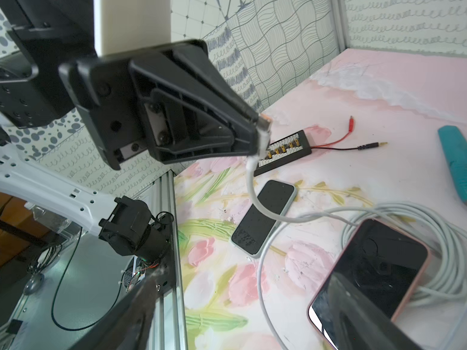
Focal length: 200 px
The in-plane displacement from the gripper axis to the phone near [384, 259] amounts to 17.0cm right and 10.6cm down.
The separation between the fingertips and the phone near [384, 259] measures 22.8cm.
